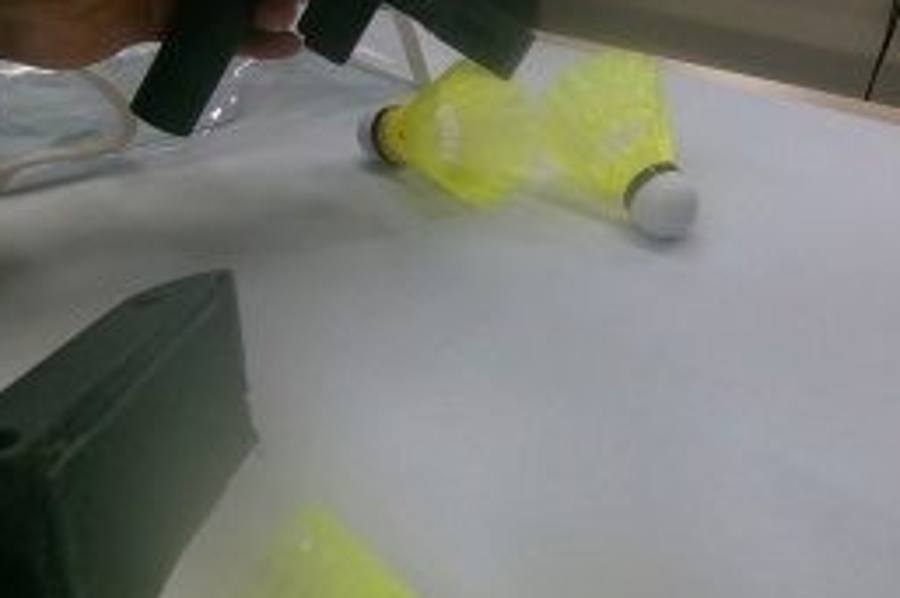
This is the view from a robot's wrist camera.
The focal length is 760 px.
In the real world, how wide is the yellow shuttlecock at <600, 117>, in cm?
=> 4.9 cm
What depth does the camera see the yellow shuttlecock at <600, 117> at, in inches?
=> 12.5 in
